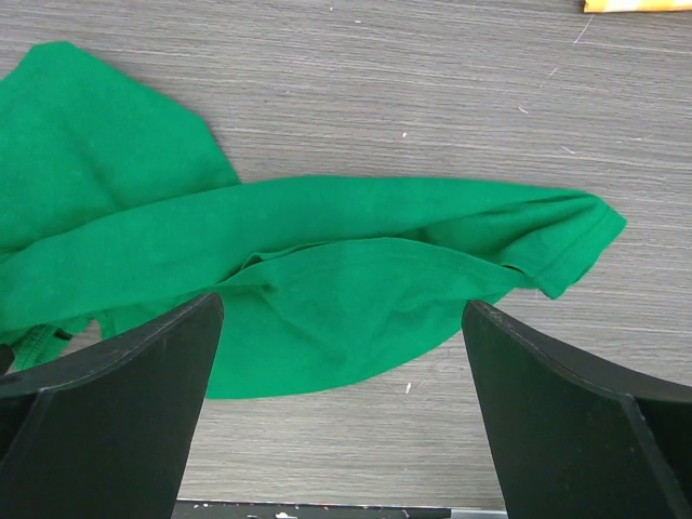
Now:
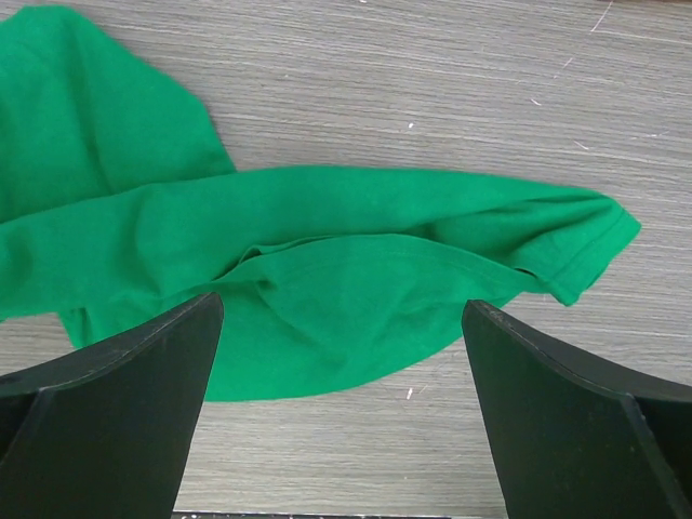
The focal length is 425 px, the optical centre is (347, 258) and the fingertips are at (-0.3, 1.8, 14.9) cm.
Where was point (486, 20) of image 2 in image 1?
[473, 35]
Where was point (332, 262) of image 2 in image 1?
[329, 265]
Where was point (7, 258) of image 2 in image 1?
[33, 275]
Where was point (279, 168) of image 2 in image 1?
[278, 179]
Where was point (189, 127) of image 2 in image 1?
[193, 143]
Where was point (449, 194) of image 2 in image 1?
[440, 199]
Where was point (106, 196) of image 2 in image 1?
[118, 211]
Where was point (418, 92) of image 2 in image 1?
[411, 103]
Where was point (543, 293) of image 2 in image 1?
[532, 289]
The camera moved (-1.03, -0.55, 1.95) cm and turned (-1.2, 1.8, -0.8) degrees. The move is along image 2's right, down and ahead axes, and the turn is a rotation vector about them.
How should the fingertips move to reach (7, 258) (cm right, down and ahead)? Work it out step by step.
In image 1: (33, 275)
Lens distortion: small
With the camera's turn undone = (33, 275) rotated by (1.2, -1.8, 0.8) degrees = (12, 262)
Disparity in x = 12 - 7 = 5 px, too small to triangulate
Depth by eye ≈ 23.0 cm
Right of the camera ≈ -18.7 cm
Down from the camera ≈ 0.0 cm
From the fingertips = (right, down, depth) - fingertips = (-18.7, 0.0, 23.0) - (-0.3, 1.8, 14.9) = (-18.4, -1.8, 8.1) cm
Between the fingers? no
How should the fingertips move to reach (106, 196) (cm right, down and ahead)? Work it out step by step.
In image 1: (118, 211)
Lens distortion: small
With the camera's turn undone = (118, 211) rotated by (1.2, -1.8, 0.8) degrees = (101, 198)
Disparity in x = 101 - 106 = -5 px, too small to triangulate
Depth by eye ≈ 27.7 cm
Right of the camera ≈ -15.9 cm
Down from the camera ≈ -4.1 cm
From the fingertips = (right, down, depth) - fingertips = (-15.9, -4.1, 27.7) - (-0.3, 1.8, 14.9) = (-15.6, -5.9, 12.8) cm
Between the fingers? no
